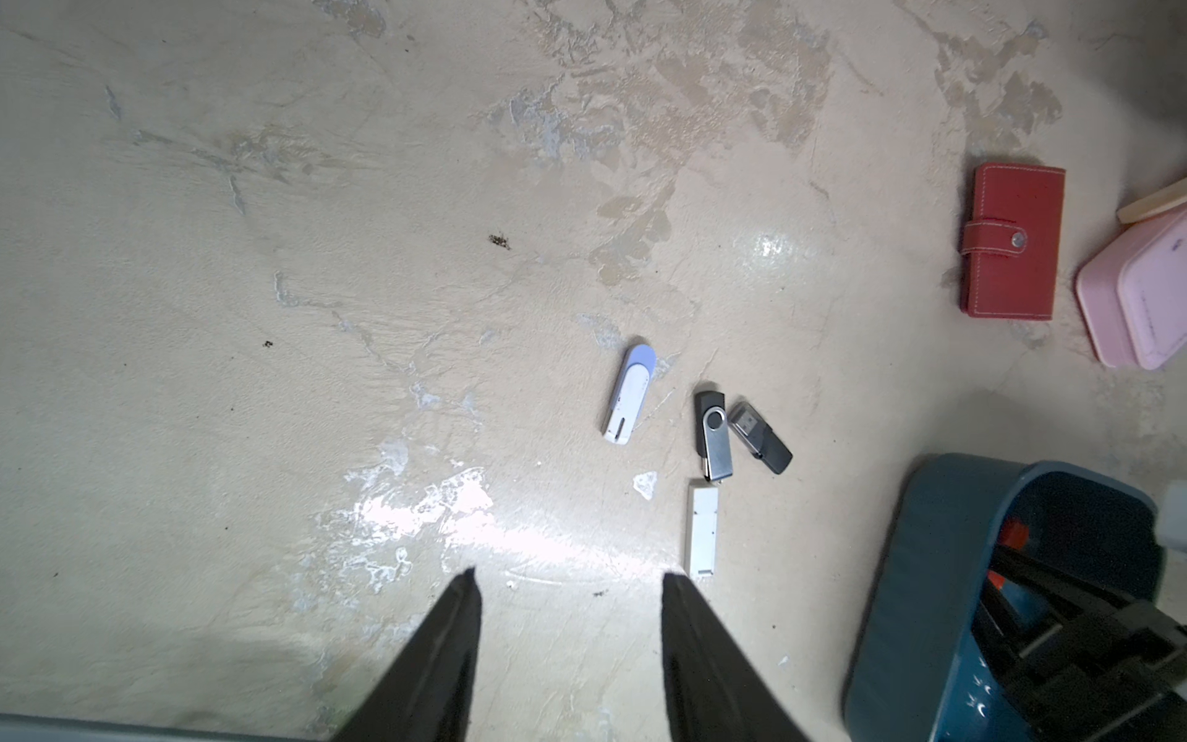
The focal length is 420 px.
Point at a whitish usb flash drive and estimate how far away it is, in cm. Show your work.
Position in the image: (637, 372)
Edge pixels: (612, 442), (646, 345)
Size in pixels = √((646 − 612)² + (442 − 345)²) = 103 px
Physical size ≈ 6.0 cm
Depth = focal length × physical size ÷ size in pixels = 420 × 6.0 ÷ 103 = 24.5 cm
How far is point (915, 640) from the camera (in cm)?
26.6
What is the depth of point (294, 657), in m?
0.226
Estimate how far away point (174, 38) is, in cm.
20.4
